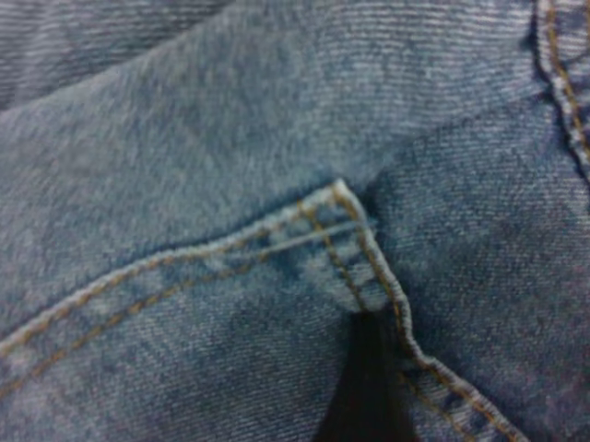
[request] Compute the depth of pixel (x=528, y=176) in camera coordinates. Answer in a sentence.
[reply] It's 11 cm away.
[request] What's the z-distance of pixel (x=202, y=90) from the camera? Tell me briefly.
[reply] Maybe 11 cm.
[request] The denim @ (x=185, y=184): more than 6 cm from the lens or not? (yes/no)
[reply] Yes.
